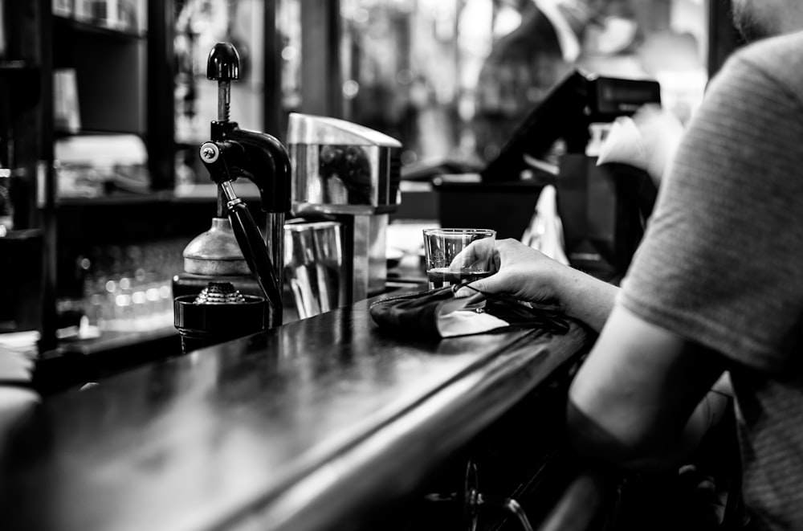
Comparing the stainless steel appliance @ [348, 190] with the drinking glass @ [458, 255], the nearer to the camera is the drinking glass.
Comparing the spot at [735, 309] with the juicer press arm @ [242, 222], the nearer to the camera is the spot at [735, 309].
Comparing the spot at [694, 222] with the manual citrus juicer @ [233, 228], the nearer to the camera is the spot at [694, 222].
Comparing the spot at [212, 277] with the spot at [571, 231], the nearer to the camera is the spot at [212, 277].
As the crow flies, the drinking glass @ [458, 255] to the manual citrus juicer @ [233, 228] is 0.29 m.
